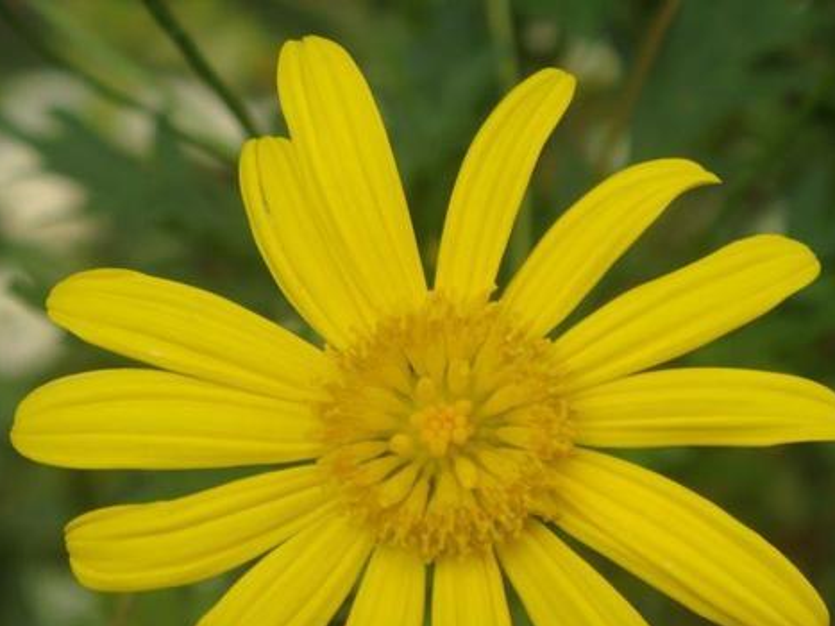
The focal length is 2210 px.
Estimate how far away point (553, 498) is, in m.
0.153
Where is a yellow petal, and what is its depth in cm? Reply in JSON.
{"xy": [158, 424], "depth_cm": 15.3}
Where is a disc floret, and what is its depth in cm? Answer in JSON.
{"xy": [446, 428], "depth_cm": 15.6}
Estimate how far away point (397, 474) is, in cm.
15.6
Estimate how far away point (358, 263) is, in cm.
15.8
